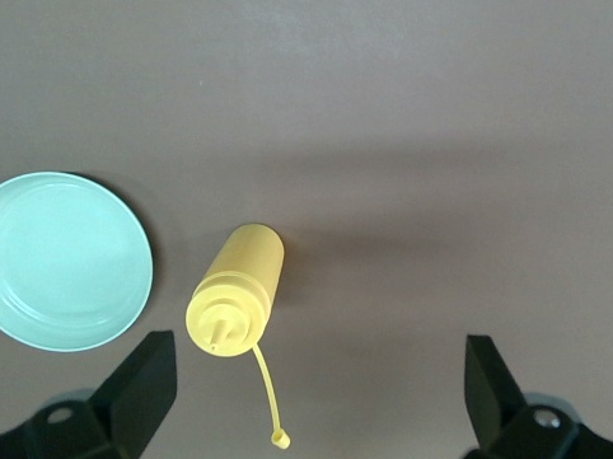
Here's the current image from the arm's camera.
### Fingertips to the yellow squeeze bottle, what's the distance? Measure in m. Digits only.
0.237

